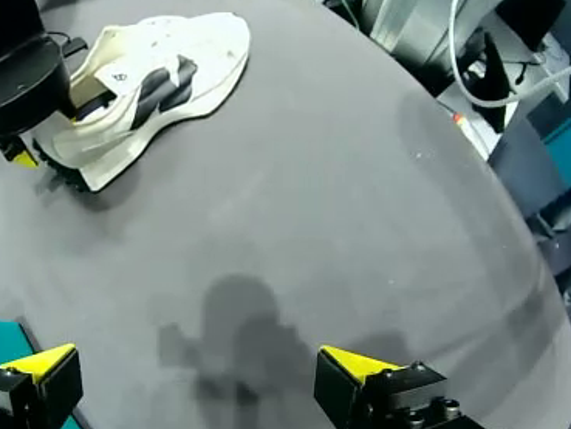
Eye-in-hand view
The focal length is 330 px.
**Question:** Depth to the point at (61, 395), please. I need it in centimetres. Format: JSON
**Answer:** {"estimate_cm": 7.1}

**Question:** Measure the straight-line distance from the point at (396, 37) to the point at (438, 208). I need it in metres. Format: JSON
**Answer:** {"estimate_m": 0.560}

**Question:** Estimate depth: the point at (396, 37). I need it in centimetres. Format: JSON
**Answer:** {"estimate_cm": 72.5}

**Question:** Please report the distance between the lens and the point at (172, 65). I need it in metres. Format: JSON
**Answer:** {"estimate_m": 0.309}

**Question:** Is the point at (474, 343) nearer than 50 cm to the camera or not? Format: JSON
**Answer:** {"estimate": true}

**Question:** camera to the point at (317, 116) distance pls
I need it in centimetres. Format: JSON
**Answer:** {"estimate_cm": 39.5}

